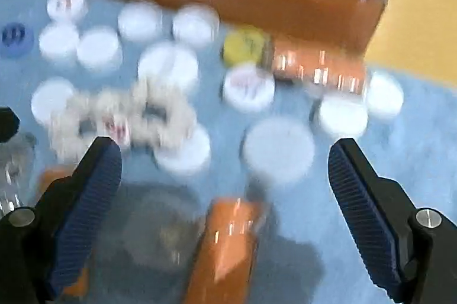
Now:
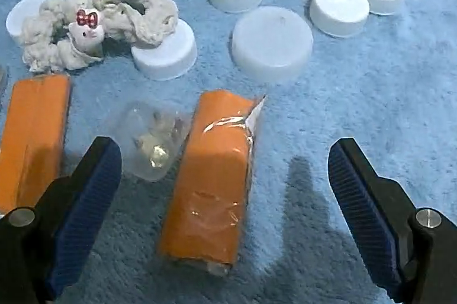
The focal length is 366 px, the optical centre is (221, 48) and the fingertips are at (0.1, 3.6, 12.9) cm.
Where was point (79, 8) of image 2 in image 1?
[106, 112]
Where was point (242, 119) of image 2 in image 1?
[248, 223]
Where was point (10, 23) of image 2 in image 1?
[36, 107]
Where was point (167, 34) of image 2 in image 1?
[186, 141]
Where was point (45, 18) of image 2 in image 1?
[73, 113]
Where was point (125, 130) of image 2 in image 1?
[146, 222]
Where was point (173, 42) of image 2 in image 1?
[191, 149]
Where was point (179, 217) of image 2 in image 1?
[193, 302]
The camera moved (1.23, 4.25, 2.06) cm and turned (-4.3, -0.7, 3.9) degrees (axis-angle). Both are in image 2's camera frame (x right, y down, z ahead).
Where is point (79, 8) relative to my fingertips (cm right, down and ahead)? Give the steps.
Same point in image 1: (106, 112)
Lens distortion: too large to triangulate
Depth by eye ≈ 16.9 cm
Right of the camera ≈ -7.0 cm
Down from the camera ≈ -2.0 cm
From the fingertips = (right, down, depth) - fingertips = (-7.0, -2.0, 16.9) - (0.1, 3.6, 12.9) = (-7.1, -5.6, 4.0) cm
Between the fingers? no
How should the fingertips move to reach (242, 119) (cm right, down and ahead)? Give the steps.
Same point in image 1: (248, 223)
Lens distortion: too large to triangulate
Depth by eye ≈ 14.8 cm
Right of the camera = (x - centre x) · depth / focal length = (242 - 221) · 14.8 / 366 = 0.8 cm
Down from the camera = (y - centre y) · depth / focal length = (119 - 48) · 14.8 / 366 = 2.9 cm
From the fingertips = (right, down, depth) - fingertips = (0.8, 2.9, 14.8) - (0.1, 3.6, 12.9) = (0.7, -0.7, 1.9) cm
Between the fingers? no
